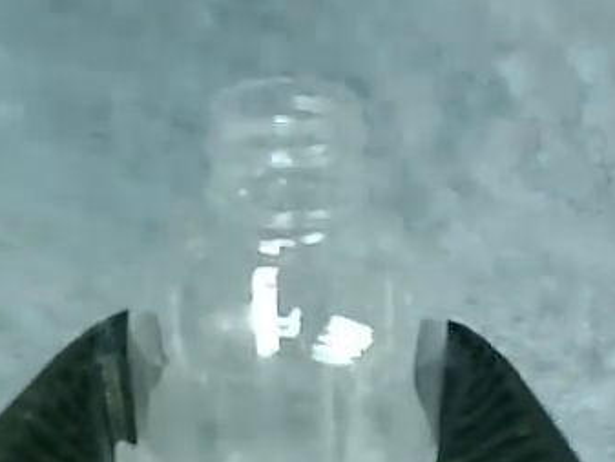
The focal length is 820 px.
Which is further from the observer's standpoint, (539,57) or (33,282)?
(33,282)

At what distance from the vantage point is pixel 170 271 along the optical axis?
0.15 m

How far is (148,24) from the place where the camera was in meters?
0.14

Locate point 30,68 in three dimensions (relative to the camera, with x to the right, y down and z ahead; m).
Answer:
(-0.048, -0.028, 0.140)

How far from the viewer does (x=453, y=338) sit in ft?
0.41

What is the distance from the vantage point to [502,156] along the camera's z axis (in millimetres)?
145

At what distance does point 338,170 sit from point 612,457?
9.0 cm

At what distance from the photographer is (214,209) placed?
0.14 metres

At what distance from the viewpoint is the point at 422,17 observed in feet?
0.44

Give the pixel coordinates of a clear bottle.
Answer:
(287, 159)

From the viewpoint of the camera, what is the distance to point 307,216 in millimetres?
139

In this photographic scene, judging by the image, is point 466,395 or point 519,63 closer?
point 466,395

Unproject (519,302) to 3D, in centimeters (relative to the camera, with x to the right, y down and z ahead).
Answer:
(4.1, 1.4, 15.9)

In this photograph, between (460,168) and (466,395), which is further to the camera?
(460,168)

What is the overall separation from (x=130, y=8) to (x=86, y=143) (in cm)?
2.6

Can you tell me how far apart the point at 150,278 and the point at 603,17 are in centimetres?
9.3

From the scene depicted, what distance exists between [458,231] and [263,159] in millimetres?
40

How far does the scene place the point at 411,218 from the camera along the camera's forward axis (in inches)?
5.91
